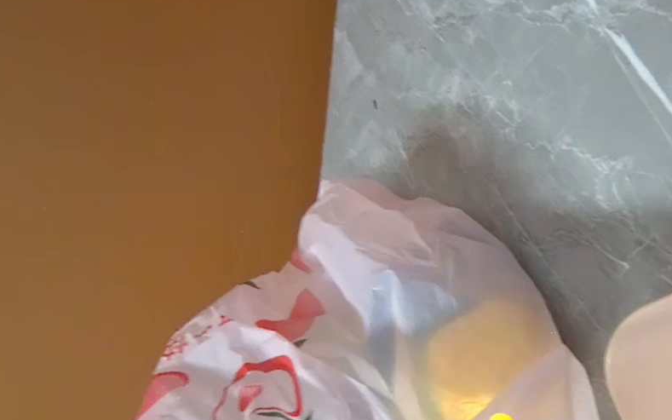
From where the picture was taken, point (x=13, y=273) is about 633 millimetres away.
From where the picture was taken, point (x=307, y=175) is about 746 millimetres away.
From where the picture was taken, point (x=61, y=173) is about 650 millimetres away.
